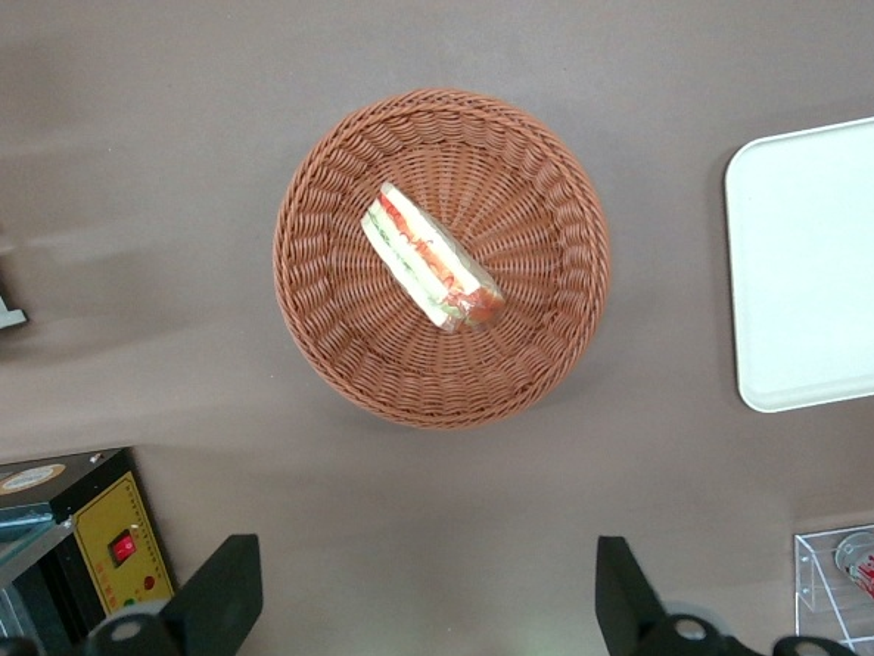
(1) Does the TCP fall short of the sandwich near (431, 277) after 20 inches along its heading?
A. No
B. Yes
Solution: A
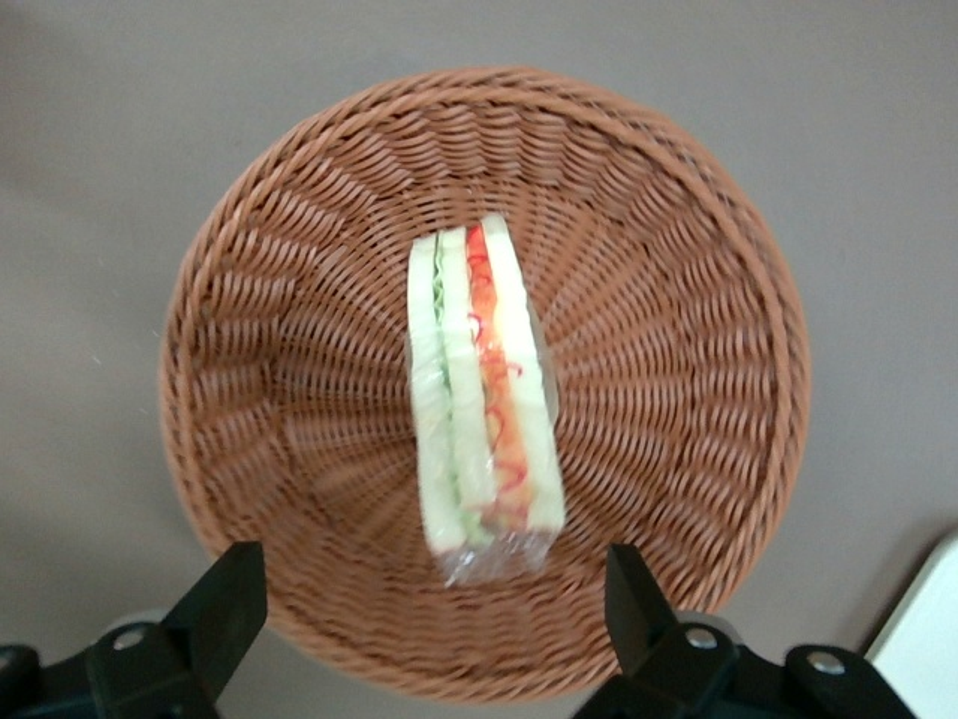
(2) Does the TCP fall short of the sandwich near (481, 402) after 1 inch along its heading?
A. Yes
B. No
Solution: A
